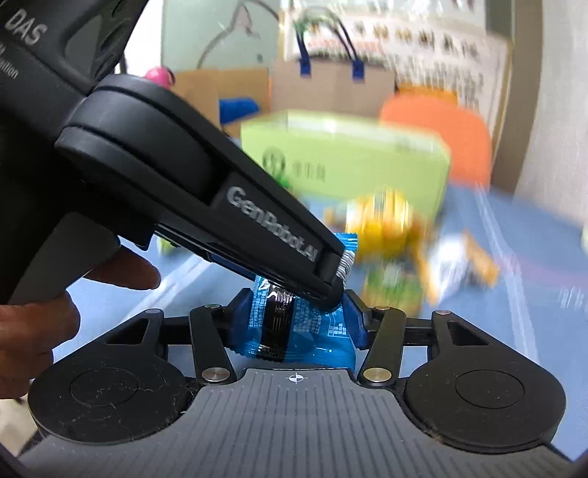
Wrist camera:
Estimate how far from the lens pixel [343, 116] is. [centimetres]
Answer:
83.9cm
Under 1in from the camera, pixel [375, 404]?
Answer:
No
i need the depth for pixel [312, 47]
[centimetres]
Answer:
96.3cm
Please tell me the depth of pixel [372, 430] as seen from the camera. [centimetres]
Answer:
4.1cm
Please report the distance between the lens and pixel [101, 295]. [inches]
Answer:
7.7in
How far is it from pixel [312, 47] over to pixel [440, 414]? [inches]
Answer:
48.6in
